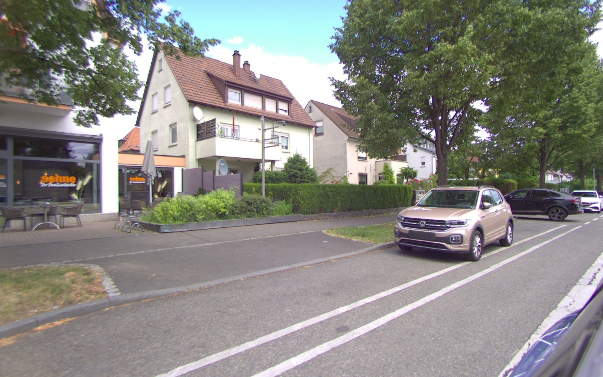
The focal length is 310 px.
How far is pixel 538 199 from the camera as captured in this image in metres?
15.6

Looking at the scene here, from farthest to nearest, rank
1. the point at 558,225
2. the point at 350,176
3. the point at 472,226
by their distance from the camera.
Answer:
the point at 350,176, the point at 558,225, the point at 472,226

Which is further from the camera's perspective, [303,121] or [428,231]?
[303,121]

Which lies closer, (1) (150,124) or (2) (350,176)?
(1) (150,124)

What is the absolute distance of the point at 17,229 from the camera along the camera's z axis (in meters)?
9.27

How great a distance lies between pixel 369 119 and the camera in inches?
464

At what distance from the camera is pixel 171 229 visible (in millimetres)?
9027

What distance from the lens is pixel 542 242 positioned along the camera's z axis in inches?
335

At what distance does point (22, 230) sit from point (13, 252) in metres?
3.74

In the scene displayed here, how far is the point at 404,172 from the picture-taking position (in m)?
29.5

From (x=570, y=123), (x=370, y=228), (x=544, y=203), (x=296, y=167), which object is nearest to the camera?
(x=370, y=228)

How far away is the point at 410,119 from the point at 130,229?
12327 mm

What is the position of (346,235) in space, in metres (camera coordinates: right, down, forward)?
(1.39, 1.38, 8.78)

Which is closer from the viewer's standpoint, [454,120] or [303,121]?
[454,120]

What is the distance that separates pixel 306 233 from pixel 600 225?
504 inches

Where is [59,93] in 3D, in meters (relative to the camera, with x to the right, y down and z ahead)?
(-4.74, -1.76, 6.22)

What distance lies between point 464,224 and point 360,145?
6590 millimetres

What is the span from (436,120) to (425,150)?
30.1 m

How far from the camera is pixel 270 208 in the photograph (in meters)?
11.6

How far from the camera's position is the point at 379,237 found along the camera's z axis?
881 cm

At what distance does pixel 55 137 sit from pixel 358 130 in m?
11.0

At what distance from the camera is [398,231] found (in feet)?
23.3

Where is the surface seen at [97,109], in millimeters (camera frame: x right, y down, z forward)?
(-4677, -1696, 7276)
